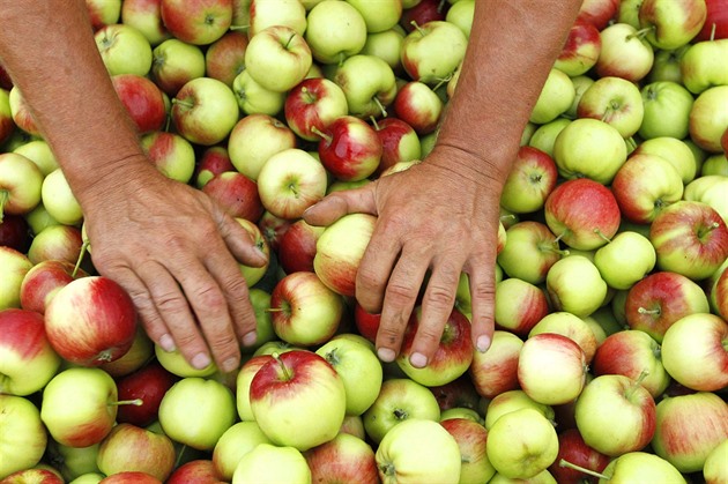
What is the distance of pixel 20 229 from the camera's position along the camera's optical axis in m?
2.40

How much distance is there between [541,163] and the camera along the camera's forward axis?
2.44 m

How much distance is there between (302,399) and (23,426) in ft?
2.29

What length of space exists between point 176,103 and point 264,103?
0.29m

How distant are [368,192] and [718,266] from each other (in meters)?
1.08

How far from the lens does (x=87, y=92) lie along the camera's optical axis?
6.63 ft

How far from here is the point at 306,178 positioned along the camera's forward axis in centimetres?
236

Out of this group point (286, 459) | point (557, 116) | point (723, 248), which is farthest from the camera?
point (557, 116)

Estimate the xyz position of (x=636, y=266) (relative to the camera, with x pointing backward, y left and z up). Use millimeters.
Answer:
(-2246, -798, -71)

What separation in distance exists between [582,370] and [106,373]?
1.20 meters

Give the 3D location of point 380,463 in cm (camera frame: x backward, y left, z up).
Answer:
(-174, -4, -50)

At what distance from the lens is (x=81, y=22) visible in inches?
81.0

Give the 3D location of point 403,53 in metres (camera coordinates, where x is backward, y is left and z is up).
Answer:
(-2.79, -0.15, 0.69)

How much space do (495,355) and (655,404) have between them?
1.49 ft

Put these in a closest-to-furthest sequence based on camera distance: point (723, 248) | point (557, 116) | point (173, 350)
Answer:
point (173, 350) → point (723, 248) → point (557, 116)

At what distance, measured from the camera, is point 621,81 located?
2.64 m

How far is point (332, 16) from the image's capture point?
266 centimetres

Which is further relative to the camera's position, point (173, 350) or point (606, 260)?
point (606, 260)

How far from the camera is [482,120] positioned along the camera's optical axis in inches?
85.1

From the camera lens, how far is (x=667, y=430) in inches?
76.6

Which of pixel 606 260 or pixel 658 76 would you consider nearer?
pixel 606 260

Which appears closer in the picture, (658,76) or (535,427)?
(535,427)

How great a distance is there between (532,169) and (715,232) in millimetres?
572
